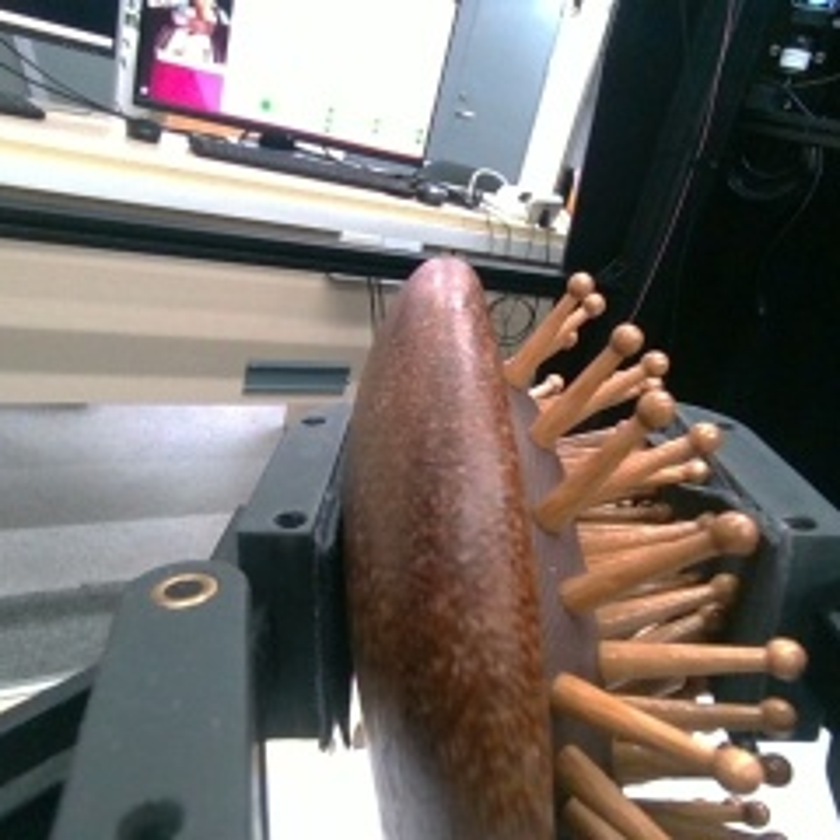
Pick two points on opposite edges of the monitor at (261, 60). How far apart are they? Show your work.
True size ≈ 61.5 cm
Edges: (134, 45), (440, 83)
Size in pixels = √((440 − 134)² + (83 − 45)²) = 308 px
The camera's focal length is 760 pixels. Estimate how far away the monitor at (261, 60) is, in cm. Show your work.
Depth = focal length × true size / size in pixels = 760 × 61.5 / 308 = 151.8 cm
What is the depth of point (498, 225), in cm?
151.3
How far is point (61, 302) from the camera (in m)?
1.194
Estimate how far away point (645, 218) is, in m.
1.290
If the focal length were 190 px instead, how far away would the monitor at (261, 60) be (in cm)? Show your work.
Depth = focal length × true size / size in pixels = 190 × 61.5 / 308 = 37.9 cm
